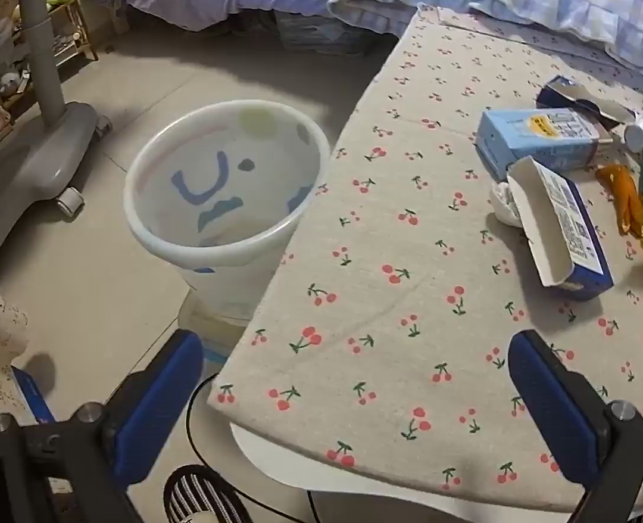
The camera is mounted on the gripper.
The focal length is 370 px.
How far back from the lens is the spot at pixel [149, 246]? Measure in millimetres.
257 mm or so.
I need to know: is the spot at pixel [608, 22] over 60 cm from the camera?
No.
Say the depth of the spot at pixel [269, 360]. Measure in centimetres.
Estimated at 19.8 cm.
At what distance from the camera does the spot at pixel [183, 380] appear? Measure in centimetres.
9.2 cm, roughly.
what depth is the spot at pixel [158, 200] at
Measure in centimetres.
Roughly 34.0 cm from the viewpoint.
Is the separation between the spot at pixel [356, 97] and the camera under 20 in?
No.
